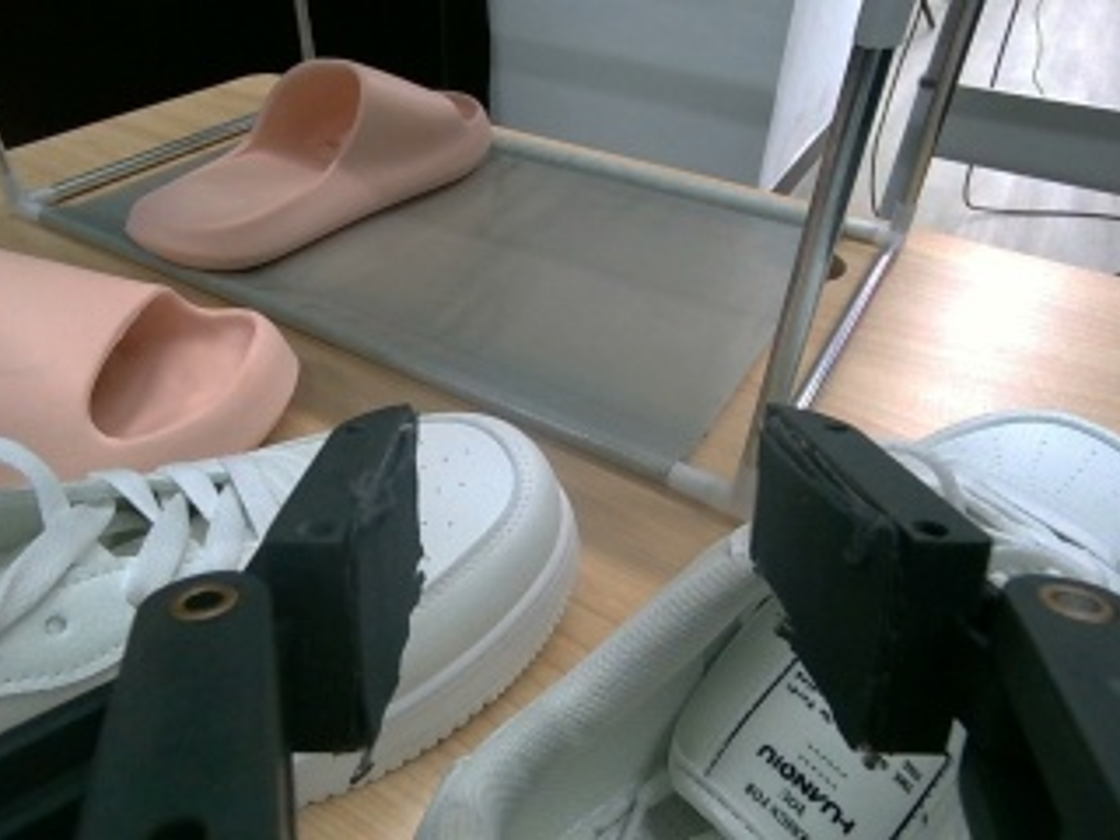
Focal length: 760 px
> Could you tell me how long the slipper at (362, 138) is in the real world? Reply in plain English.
Judging from the image, the slipper at (362, 138) is about 8.6 inches long.
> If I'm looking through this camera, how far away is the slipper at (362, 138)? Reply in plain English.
Along the camera's viewing axis, the slipper at (362, 138) is 17.3 inches out.
